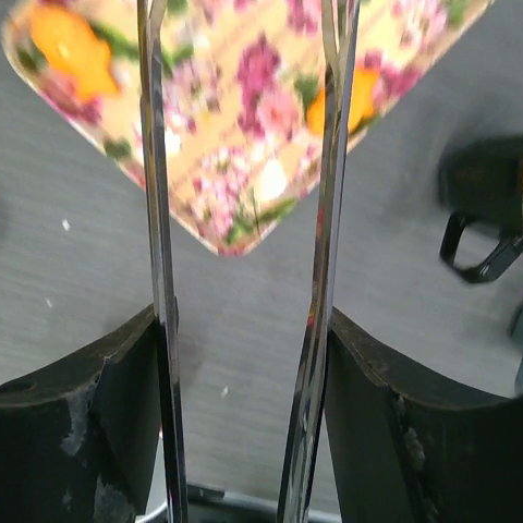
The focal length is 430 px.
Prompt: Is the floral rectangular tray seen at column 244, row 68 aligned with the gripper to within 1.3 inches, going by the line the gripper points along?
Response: Yes.

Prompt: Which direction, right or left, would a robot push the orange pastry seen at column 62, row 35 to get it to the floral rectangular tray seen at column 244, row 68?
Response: Right.

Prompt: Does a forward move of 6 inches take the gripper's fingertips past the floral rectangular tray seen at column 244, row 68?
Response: No.

